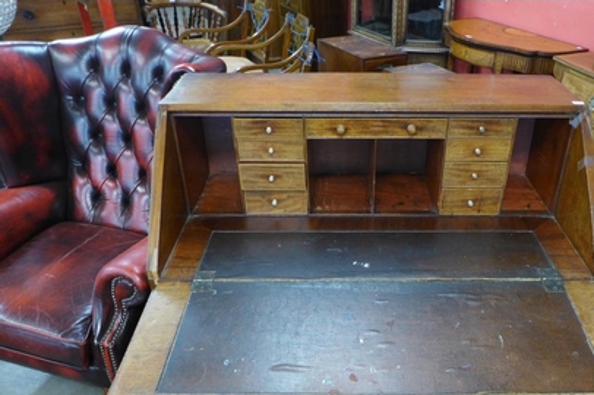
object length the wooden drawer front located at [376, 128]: 1 foot
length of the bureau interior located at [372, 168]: 3 feet
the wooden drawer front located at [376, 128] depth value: 5 feet
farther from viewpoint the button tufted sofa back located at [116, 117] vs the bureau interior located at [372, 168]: The button tufted sofa back
